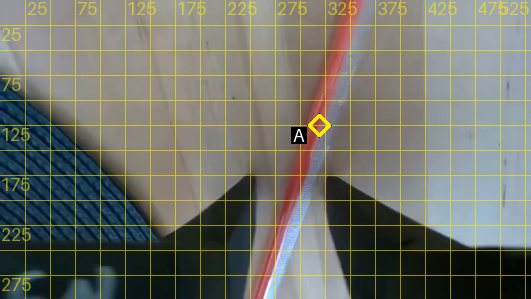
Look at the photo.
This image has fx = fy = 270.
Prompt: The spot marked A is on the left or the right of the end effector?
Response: right

